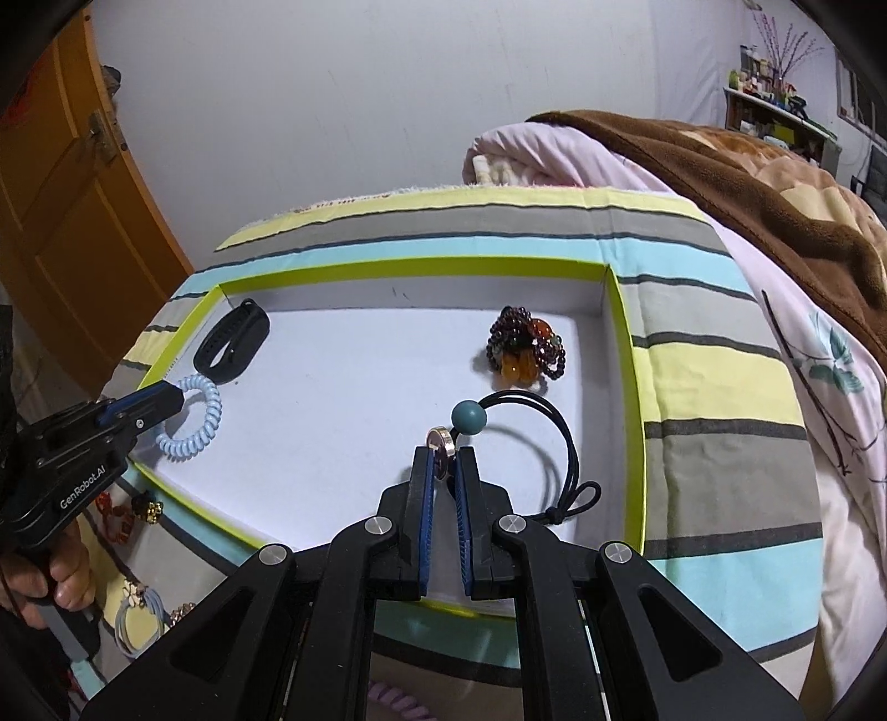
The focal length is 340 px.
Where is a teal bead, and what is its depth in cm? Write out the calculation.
Position in the image: (469, 416)
Edges: (450, 418), (487, 418)
Apparent size = 487 - 450 = 37 px
True size ≈ 1.4 cm
Depth = focal length * true size / apparent size = 340 * 1.4 / 37 = 12.9 cm
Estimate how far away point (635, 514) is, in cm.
8.2
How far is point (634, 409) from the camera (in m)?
0.103
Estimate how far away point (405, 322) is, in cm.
19.2
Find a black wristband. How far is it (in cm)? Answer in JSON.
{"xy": [233, 344], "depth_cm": 18.9}
